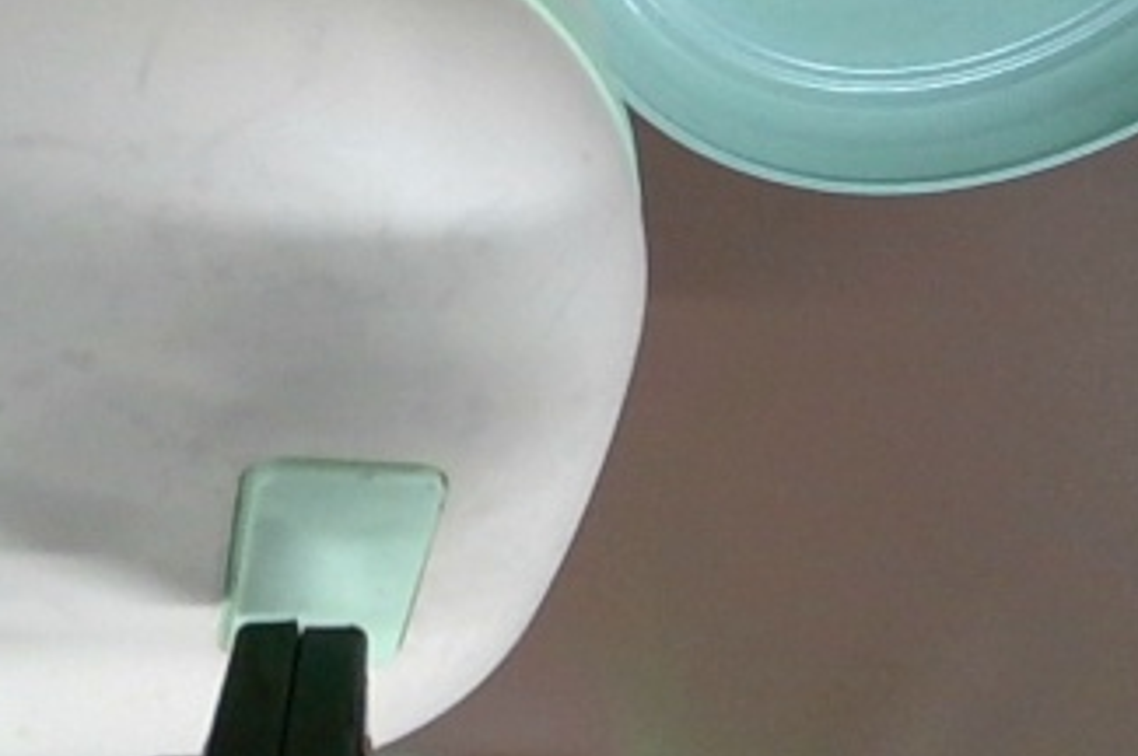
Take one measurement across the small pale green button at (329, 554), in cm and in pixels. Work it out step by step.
Physical size ≈ 2.5 cm
Edges: (232, 542), (423, 566)
Apparent size = √((423 - 232)² + (566 - 542)²) = 193 px
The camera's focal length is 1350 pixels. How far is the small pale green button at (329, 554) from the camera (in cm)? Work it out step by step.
Distance from the camera = focal length × physical size / apparent size = 1350 × 2.5 / 193 = 17.5 cm
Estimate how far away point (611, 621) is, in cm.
50.7
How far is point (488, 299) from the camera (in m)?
0.15
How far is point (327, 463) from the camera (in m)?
0.16
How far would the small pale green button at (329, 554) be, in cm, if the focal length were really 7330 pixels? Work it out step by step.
Distance from the camera = focal length × physical size / apparent size = 7330 × 2.5 / 193 = 94.9 cm
